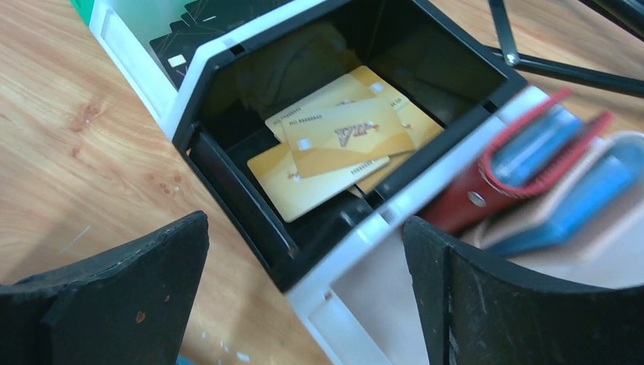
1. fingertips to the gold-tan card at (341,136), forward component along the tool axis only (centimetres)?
Estimated 9.4 centimetres.
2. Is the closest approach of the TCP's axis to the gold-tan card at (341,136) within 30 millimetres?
No
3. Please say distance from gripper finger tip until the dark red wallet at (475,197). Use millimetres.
Something like 76 millimetres.
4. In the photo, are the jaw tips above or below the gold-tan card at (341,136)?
The jaw tips appear below the gold-tan card at (341,136) in the photo.
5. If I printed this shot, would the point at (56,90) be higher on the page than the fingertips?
Yes.
